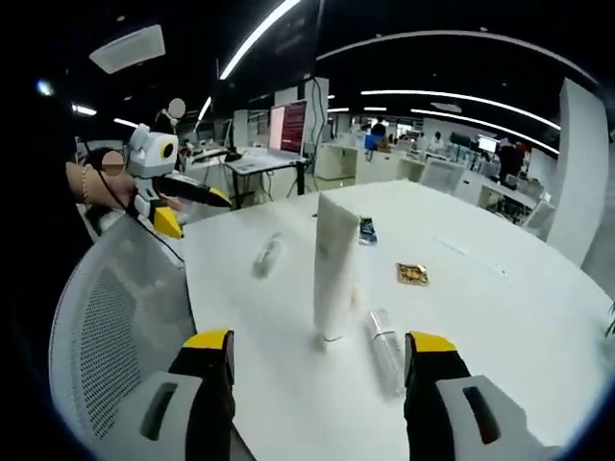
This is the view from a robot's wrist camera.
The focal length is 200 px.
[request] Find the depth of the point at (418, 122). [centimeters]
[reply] 471.0
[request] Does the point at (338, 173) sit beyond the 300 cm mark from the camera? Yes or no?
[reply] yes
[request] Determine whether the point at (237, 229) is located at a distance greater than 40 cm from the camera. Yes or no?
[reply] yes
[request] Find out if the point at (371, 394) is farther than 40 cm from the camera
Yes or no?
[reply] no
